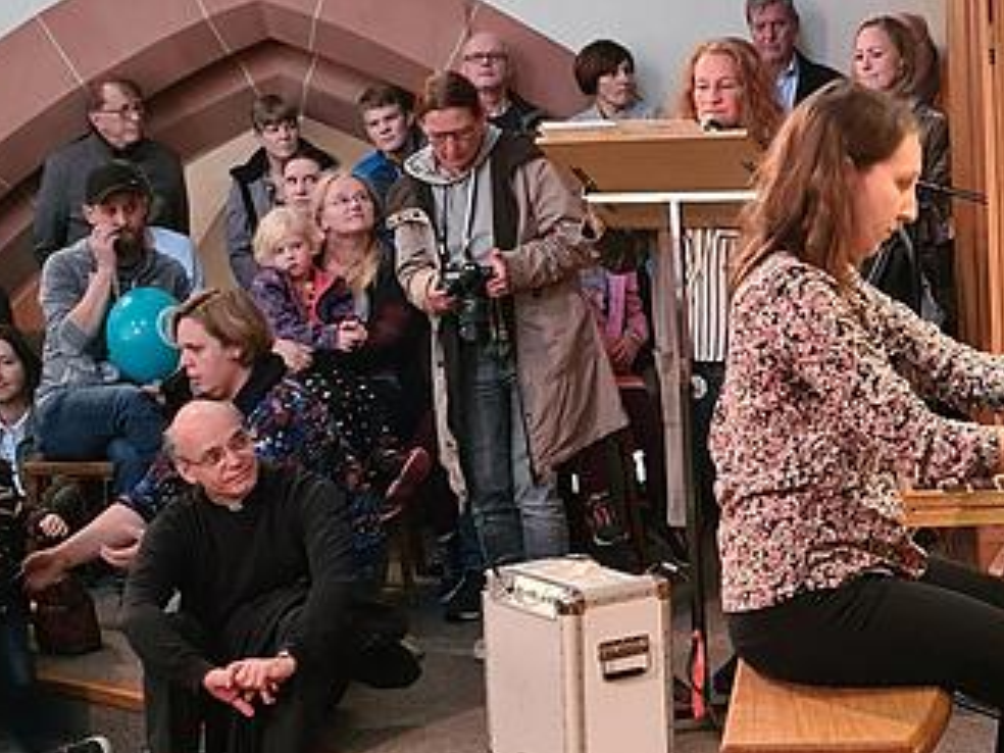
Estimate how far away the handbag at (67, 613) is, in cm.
696.9
